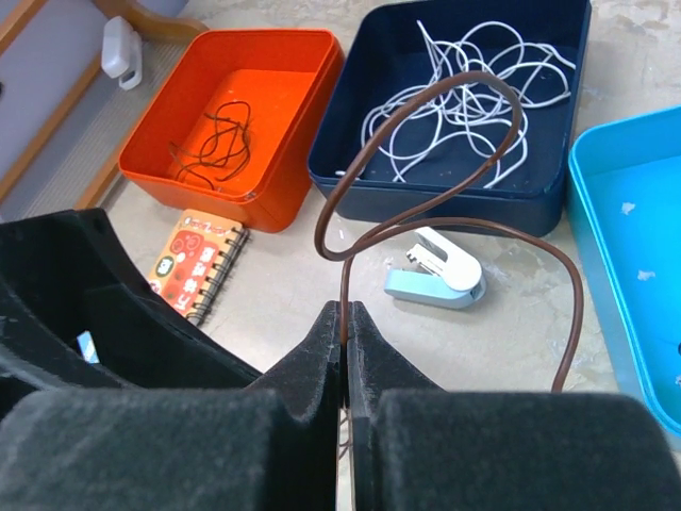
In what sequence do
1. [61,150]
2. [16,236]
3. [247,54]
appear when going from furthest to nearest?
1. [61,150]
2. [247,54]
3. [16,236]

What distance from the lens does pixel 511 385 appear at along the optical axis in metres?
0.292

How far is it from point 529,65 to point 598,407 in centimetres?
41.8

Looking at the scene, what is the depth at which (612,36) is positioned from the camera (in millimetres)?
375

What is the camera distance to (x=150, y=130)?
1.562 feet

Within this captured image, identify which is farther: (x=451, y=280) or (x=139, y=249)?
(x=139, y=249)

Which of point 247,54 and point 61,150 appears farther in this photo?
point 61,150

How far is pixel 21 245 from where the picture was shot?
0.163 meters

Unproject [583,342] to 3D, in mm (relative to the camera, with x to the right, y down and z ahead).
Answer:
(154, 55, 287)

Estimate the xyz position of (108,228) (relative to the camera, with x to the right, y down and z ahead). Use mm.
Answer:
(-97, -11, 194)

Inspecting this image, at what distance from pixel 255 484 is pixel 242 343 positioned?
1.189 ft

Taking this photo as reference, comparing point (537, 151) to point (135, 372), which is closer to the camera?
point (135, 372)

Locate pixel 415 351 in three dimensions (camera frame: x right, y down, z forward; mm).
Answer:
(53, 68, 325)

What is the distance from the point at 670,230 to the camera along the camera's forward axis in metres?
0.293

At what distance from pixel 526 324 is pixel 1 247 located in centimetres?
28.5

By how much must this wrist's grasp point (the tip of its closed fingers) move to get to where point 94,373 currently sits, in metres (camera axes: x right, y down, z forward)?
(-0.073, 0.017, -0.015)

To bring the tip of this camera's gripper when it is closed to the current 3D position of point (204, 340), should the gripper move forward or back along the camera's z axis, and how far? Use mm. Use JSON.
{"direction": "forward", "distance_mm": 39}

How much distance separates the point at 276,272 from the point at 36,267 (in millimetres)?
238

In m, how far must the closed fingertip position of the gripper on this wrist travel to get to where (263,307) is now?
0.249

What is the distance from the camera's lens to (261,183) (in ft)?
1.214

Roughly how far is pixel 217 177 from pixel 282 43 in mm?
148

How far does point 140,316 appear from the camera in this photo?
0.597ft

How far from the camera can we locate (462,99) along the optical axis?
394 millimetres

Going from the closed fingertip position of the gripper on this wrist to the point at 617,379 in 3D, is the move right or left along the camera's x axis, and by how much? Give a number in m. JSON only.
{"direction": "right", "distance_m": 0.162}

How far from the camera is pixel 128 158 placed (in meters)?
0.461

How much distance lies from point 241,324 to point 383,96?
245 millimetres

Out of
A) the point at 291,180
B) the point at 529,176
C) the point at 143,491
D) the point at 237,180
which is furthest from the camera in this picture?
the point at 237,180
